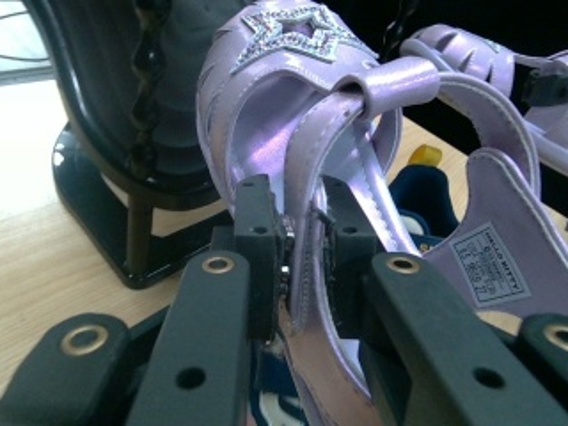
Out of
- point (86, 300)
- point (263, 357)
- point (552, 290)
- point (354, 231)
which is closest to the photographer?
point (354, 231)

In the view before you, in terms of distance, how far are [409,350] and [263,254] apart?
3.5 cm

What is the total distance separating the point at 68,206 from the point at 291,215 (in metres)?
0.294

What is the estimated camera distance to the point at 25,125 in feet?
1.253

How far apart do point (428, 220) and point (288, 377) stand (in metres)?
0.219

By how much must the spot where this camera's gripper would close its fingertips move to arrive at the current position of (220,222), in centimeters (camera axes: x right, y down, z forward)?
(-5.7, 1.3, 24.1)

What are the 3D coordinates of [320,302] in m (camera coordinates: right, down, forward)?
(0.008, 0.021, 0.090)

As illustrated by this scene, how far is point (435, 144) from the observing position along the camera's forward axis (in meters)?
0.630

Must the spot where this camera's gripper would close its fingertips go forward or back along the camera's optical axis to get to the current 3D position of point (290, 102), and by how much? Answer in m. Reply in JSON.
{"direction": "forward", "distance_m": 0.034}

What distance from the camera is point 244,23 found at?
5.90 inches

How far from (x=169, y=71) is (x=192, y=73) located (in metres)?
0.020

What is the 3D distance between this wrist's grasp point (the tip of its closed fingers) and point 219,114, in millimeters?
45

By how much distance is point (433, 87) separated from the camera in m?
0.102

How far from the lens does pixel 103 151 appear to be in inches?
8.59

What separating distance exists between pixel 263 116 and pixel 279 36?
28mm

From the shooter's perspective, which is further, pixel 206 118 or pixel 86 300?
pixel 86 300

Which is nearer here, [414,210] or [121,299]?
[121,299]

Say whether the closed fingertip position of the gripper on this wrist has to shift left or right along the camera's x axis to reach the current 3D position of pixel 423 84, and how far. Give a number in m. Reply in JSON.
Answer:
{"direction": "right", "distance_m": 0.037}

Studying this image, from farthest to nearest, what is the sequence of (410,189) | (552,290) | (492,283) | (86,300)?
(410,189) > (86,300) > (492,283) > (552,290)

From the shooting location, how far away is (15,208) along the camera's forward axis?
1.010ft

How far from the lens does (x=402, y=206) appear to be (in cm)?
33.3

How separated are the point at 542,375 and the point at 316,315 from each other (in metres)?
0.044

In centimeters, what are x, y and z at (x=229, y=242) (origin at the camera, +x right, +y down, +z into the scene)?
(-1.3, 0.7, 8.9)

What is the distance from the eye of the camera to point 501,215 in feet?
0.445

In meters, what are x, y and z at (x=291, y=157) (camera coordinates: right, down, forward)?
(0.002, -0.015, 0.102)

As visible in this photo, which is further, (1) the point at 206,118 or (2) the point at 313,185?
(1) the point at 206,118

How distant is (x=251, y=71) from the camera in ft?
0.417
